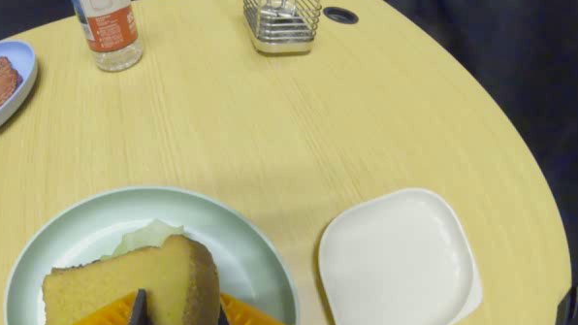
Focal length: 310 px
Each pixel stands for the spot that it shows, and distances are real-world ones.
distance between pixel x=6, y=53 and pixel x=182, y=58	27 cm
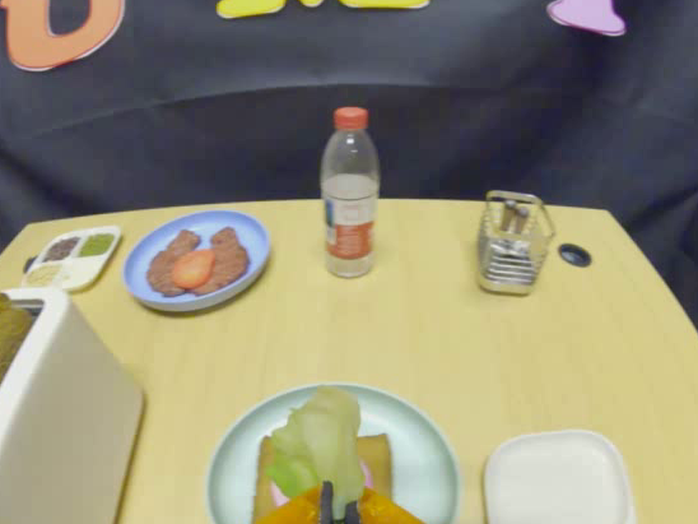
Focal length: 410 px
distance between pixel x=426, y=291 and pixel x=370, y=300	7 cm
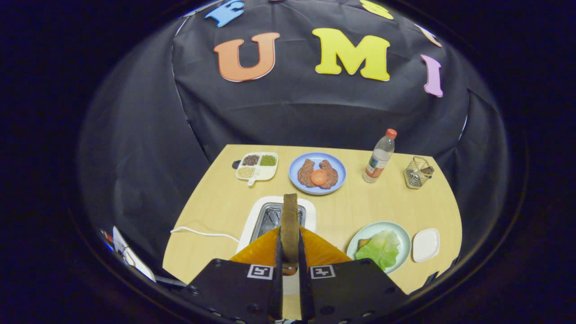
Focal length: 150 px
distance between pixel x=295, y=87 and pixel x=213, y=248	78 cm
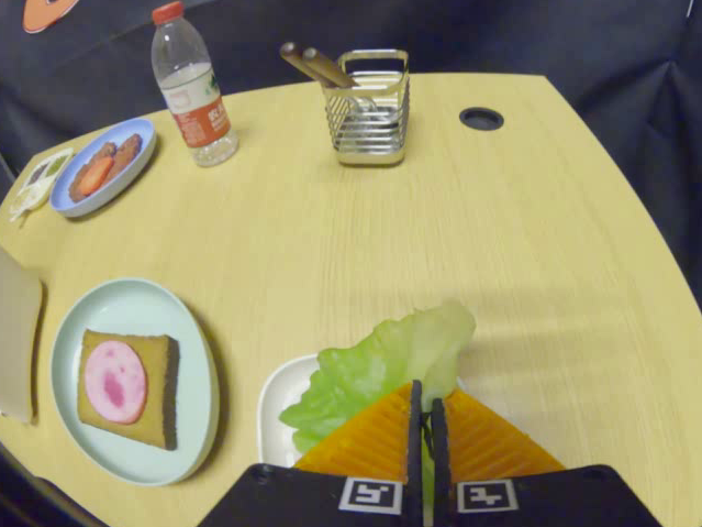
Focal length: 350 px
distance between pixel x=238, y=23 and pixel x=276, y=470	73 cm
